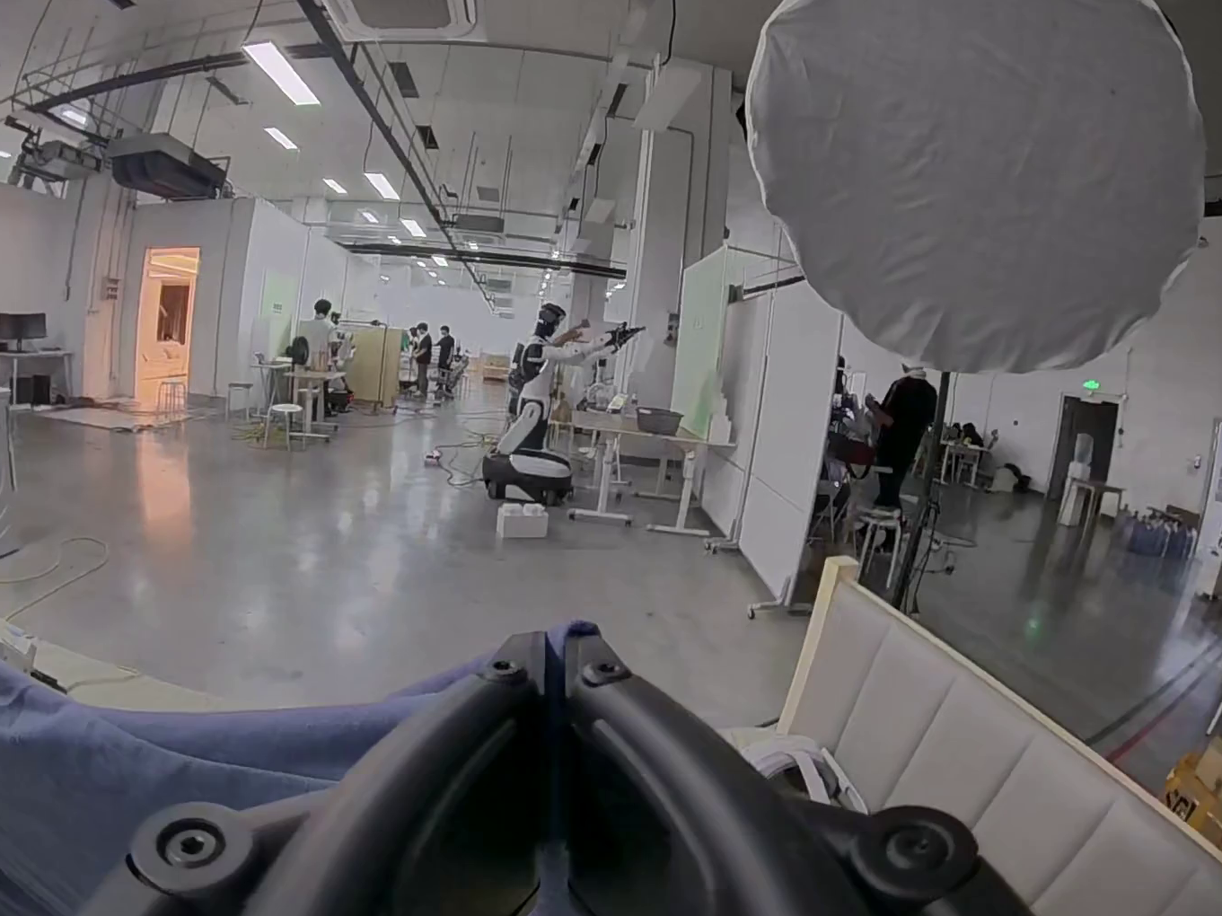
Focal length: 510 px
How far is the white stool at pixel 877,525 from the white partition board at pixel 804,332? ~1.433 metres
